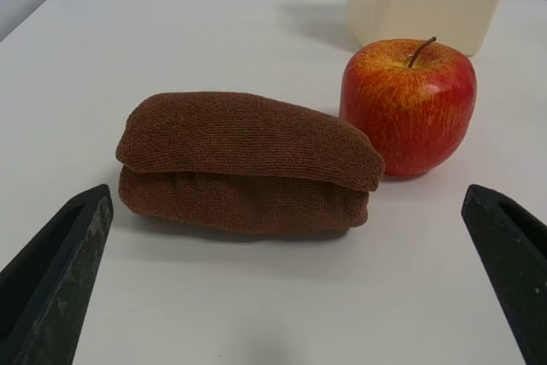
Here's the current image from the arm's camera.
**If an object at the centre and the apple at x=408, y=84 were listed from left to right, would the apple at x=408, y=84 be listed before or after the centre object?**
After

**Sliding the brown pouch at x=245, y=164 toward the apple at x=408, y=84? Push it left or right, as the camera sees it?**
Right

